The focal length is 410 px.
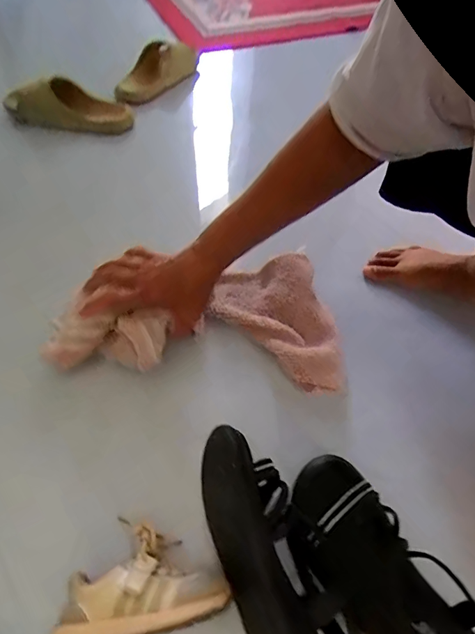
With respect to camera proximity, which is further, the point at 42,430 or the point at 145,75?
the point at 145,75

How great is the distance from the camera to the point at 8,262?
978mm

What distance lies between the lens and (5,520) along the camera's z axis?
1.784 feet

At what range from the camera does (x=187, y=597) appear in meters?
0.36

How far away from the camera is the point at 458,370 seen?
66.4 cm

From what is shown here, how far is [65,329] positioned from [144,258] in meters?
0.14

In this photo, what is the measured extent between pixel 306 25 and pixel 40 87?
95.9 cm

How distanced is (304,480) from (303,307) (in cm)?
23.3

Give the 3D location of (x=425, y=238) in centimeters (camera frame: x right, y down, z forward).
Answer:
(31.2, -13.0, 67.3)

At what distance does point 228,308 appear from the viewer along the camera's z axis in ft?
1.95

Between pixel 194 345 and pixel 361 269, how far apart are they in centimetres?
30.4

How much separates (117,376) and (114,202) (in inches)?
22.20

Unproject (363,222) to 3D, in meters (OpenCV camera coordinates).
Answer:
(0.198, -0.149, 0.641)

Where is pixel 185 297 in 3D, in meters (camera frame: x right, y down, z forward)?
(-0.062, -0.024, 0.488)

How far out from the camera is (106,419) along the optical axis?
58.7 centimetres

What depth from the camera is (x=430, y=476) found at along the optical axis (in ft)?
2.06

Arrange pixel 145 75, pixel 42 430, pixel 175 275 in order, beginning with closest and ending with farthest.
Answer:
pixel 175 275 → pixel 42 430 → pixel 145 75

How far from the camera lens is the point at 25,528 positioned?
1.818ft

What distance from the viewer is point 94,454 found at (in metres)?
0.59

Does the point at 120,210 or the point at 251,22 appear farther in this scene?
the point at 251,22

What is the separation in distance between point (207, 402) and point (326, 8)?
1.44m

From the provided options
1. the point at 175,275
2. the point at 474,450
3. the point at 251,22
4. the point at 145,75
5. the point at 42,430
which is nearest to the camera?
the point at 175,275

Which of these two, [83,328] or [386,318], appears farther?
[386,318]
